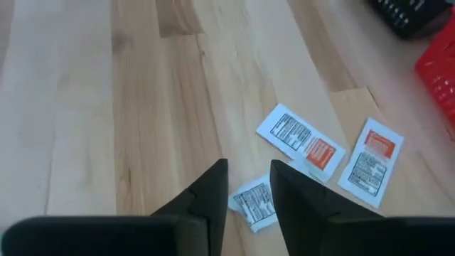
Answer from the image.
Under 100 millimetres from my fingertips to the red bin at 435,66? Nope.
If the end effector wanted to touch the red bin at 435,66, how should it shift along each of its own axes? Right by 157 millimetres, up by 38 millimetres and forward by 95 millimetres.
